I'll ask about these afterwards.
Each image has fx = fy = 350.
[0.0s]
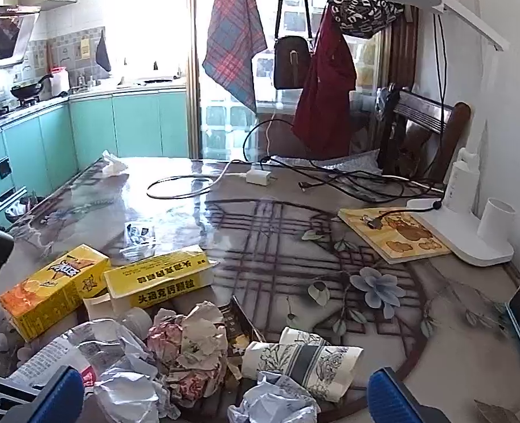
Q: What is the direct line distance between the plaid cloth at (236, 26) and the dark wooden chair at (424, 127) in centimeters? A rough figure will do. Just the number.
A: 67
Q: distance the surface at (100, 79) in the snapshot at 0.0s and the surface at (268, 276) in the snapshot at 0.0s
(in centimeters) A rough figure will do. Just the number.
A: 326
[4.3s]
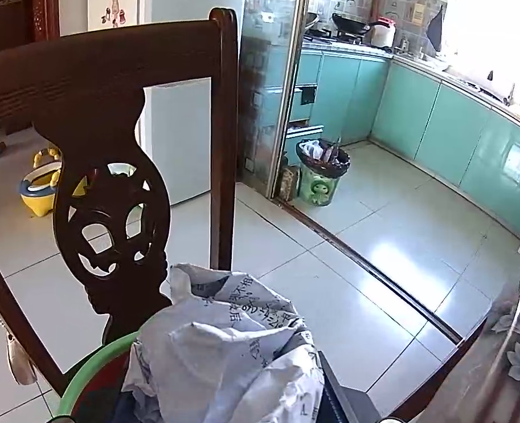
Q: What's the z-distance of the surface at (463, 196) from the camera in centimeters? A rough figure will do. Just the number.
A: 232
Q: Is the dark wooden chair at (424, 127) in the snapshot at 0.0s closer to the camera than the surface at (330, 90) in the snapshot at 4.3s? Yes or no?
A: yes
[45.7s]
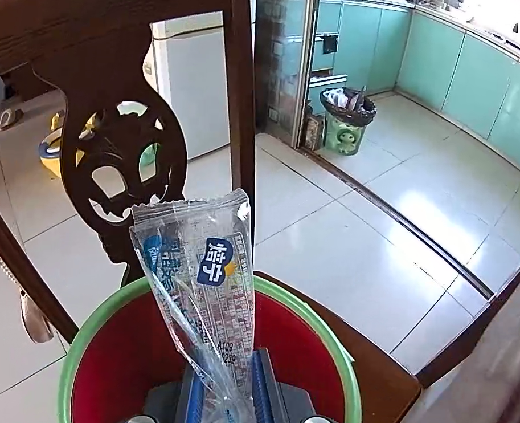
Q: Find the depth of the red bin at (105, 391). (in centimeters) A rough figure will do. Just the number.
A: 28
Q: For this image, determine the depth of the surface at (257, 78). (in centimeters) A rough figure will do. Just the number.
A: 174
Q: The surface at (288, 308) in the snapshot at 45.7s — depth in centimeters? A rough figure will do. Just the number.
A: 31
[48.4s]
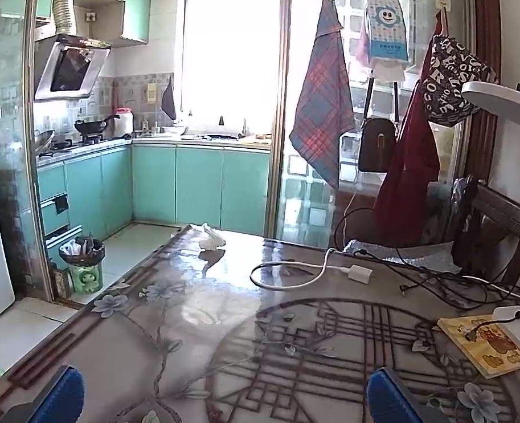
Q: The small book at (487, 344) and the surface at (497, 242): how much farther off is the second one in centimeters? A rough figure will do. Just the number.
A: 38
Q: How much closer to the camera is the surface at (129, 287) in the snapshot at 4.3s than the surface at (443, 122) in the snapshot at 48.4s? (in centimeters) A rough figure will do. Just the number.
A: 52
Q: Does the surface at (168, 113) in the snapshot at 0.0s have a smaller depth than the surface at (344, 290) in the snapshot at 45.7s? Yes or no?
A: no
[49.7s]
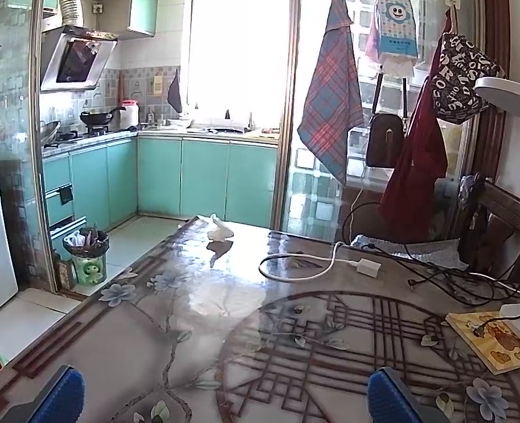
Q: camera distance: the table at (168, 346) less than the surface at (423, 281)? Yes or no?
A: yes
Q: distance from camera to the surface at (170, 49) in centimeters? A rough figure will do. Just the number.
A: 311
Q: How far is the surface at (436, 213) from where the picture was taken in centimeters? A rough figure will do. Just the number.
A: 120
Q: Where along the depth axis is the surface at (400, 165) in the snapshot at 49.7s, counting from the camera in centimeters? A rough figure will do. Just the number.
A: 109
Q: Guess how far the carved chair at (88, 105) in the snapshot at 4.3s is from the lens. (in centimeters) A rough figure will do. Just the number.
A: 34
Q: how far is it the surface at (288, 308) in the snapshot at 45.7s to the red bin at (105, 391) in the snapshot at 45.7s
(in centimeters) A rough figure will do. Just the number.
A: 19
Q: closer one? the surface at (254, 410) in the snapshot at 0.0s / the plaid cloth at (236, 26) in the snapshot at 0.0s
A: surface at (254, 410) in the snapshot at 0.0s
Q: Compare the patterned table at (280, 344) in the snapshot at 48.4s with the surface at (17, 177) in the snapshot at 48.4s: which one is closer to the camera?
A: patterned table at (280, 344) in the snapshot at 48.4s
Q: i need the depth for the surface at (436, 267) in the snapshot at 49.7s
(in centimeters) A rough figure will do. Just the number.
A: 72
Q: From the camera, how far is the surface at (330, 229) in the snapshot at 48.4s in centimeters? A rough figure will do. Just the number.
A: 132
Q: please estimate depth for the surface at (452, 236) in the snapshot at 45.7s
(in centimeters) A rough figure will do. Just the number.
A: 139
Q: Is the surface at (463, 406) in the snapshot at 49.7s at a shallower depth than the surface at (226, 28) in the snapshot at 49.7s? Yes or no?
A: yes
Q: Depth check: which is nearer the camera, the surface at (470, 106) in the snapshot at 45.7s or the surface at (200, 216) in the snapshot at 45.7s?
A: surface at (200, 216) in the snapshot at 45.7s
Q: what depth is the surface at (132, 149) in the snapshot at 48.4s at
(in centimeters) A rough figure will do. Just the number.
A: 287
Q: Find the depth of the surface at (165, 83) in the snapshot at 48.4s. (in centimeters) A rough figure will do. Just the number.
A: 320
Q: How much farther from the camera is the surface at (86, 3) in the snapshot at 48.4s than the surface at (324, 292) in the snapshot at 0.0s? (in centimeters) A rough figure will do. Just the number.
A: 204
